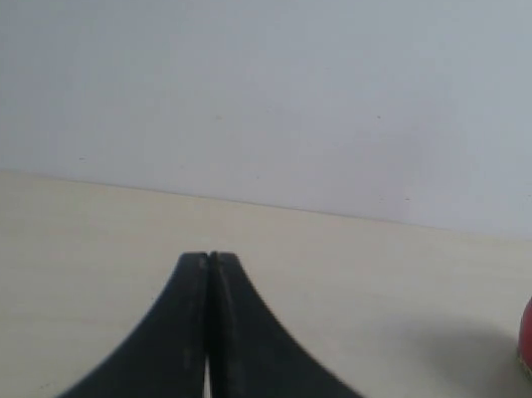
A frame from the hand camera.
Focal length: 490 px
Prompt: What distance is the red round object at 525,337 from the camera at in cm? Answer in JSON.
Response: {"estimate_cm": 49.1}

